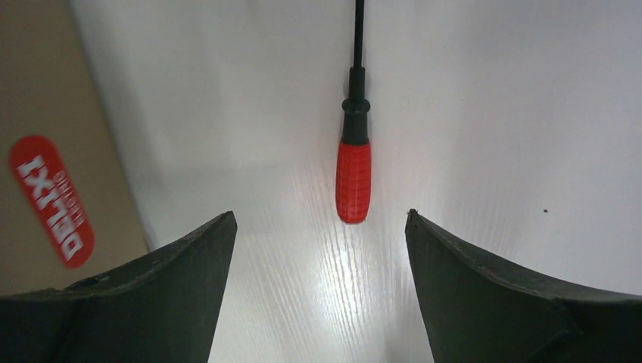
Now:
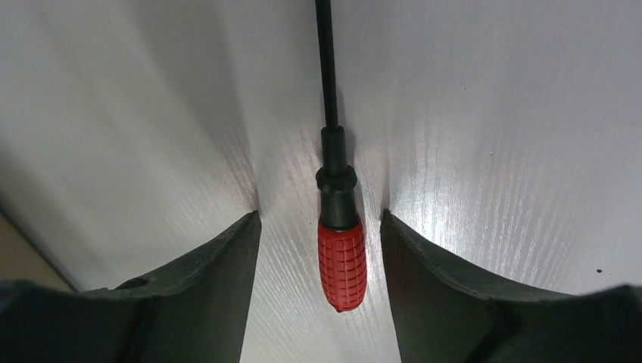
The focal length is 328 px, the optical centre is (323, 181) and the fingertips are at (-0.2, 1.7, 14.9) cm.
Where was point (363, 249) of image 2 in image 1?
[370, 170]
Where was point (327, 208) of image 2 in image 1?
[348, 126]
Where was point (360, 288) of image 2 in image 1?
[366, 201]
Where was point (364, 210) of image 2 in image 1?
[371, 137]
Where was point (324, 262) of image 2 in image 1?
[340, 174]
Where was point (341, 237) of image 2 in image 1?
[356, 150]
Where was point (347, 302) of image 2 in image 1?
[355, 212]
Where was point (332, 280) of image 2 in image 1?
[345, 190]
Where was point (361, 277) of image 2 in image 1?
[367, 191]
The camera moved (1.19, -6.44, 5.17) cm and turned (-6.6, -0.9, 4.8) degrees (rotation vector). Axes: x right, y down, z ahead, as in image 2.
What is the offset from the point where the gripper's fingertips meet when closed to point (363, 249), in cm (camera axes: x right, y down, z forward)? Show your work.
Same point in image 1: (370, 170)
Lens distortion: small
With the camera's turn undone = (370, 170) rotated by (6.6, 0.9, -4.8) degrees = (373, 128)
Parallax in y = 128 - 249 = -121 px
Pixels from centre = 128 - 181 = -53 px
Depth = (focal length * move down - pixels from centre * move ahead) / parallax = (328 * (-6.44) - (-53) * 5.17) / (-121) = (-2112.32 - (-274.01)) / (-121) = -1838.31 / (-121) = 15.2 cm
Right of the camera = (x - centre x) * depth / focal length = (363 - 323) * 15.2 / 328 = 1.9 cm
Down from the camera = (y - centre y) * depth / focal length = (249 - 181) * 15.2 / 328 = 3.2 cm
From the fingertips = (right, down, depth) - fingertips = (1.9, 3.2, 15.2) - (-0.2, 1.7, 14.9) = (2.1, 1.5, 0.3) cm
Is that point where the fingertips would close? maybe
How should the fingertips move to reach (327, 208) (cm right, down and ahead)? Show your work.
Same point in image 1: (348, 126)
Lens distortion: small
With the camera's turn undone = (348, 126) rotated by (6.6, 0.9, -4.8) degrees = (347, 84)
Parallax in y = 84 - 208 = -124 px
Pixels from centre = 84 - 181 = -97 px
Depth = (focal length * move down - pixels from centre * move ahead) / parallax = (328 * (-6.44) - (-97) * 5.17) / (-124) = (-2112.32 - (-501.49)) / (-124) = -1610.83 / (-124) = 13.0 cm
Right of the camera = (x - centre x) * depth / focal length = (327 - 323) * 13.0 / 328 = 0.2 cm
Down from the camera = (y - centre y) * depth / focal length = (208 - 181) * 13.0 / 328 = 1.1 cm
From the fingertips = (right, down, depth) - fingertips = (0.2, 1.1, 13.0) - (-0.2, 1.7, 14.9) = (0.4, -0.6, -1.9) cm
Is that point where the fingertips would close? no
